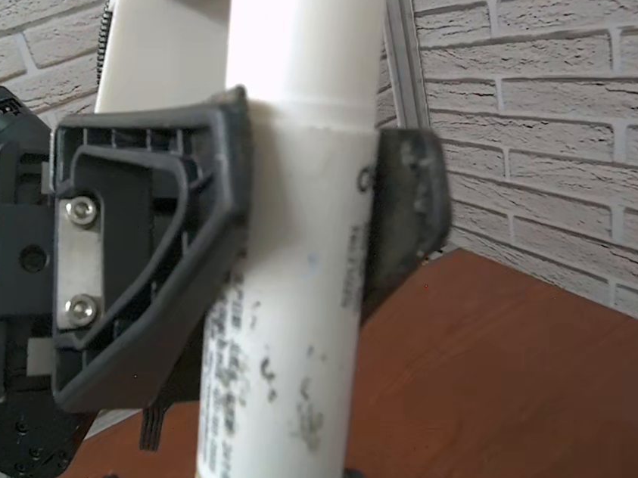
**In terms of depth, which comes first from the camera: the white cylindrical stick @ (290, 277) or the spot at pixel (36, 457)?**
The white cylindrical stick @ (290, 277) is closer.

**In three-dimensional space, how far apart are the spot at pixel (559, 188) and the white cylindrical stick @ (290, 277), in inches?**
About 27.8 inches.

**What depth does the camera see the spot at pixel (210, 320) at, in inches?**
The depth is 3.1 inches.

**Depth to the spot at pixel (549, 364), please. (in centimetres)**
About 61.5 centimetres from the camera.

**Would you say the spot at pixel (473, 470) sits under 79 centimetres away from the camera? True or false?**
true

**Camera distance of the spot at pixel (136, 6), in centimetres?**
13.9 centimetres from the camera.

